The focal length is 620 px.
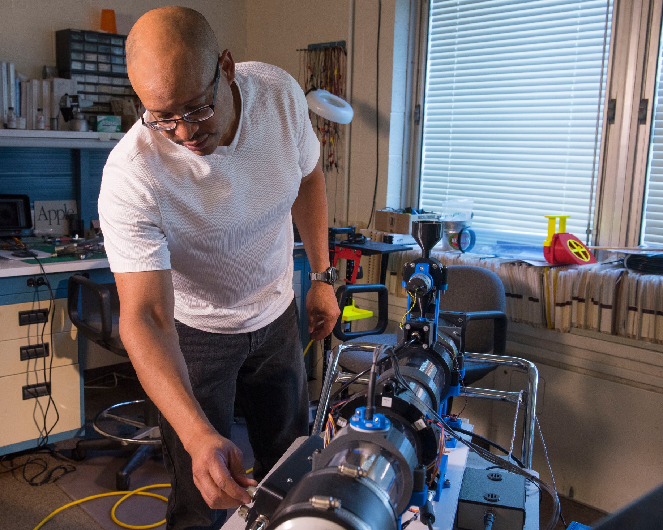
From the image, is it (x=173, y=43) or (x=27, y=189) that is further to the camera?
(x=27, y=189)

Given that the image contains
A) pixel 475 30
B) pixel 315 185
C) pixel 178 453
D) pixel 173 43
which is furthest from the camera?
pixel 475 30

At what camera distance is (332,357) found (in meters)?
1.54

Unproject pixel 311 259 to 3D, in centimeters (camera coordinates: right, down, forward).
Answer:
(-6, -1, 177)

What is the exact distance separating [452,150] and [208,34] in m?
2.22

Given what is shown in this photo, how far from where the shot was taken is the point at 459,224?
9.61ft

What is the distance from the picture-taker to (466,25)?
3090mm

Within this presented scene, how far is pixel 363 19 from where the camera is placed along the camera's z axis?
326 cm

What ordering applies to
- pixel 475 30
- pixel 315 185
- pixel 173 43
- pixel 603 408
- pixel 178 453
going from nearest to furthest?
pixel 173 43, pixel 178 453, pixel 315 185, pixel 603 408, pixel 475 30

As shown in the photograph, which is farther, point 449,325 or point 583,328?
point 583,328

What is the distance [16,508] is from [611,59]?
2916 millimetres

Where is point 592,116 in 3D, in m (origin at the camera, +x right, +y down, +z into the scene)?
(1.10, -0.63, 2.65)

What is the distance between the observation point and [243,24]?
13.0 ft

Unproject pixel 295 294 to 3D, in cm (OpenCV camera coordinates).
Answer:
(-19, 16, 337)

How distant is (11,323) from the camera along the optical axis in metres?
2.50

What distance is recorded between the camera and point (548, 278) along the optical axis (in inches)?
97.4

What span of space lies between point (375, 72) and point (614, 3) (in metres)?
1.16

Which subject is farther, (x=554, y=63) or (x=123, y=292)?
(x=554, y=63)

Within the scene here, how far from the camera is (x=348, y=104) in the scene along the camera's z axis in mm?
3064

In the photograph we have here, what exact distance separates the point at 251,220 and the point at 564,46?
1.96m

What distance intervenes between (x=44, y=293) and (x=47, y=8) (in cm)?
156

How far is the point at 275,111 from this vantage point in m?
1.49

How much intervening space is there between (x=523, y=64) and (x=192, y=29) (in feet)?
6.93
